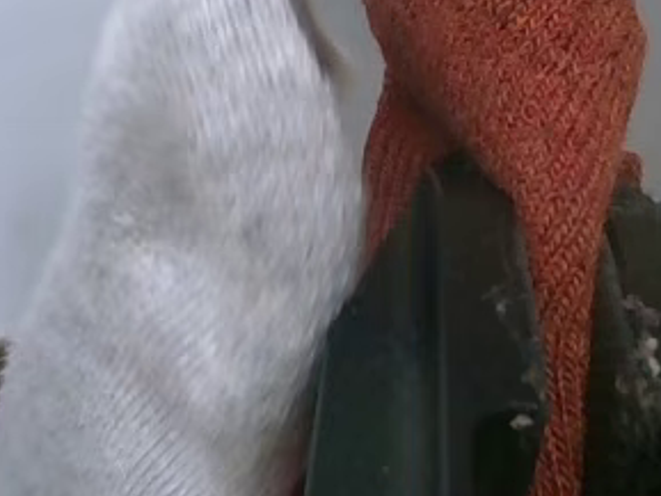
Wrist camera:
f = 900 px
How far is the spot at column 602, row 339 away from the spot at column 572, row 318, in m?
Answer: 0.003 metres
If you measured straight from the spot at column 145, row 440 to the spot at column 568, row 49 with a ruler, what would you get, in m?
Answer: Somewhere around 0.052 metres.
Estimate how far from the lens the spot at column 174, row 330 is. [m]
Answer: Its depth is about 0.084 metres.
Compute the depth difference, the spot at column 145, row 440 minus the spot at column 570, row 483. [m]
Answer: Just about 0.021 metres.
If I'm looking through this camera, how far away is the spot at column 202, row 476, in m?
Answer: I'd say 0.086 metres.
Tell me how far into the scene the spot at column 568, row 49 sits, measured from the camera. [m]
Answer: 0.073 metres.
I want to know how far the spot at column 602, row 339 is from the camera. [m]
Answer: Roughly 0.067 metres from the viewpoint.
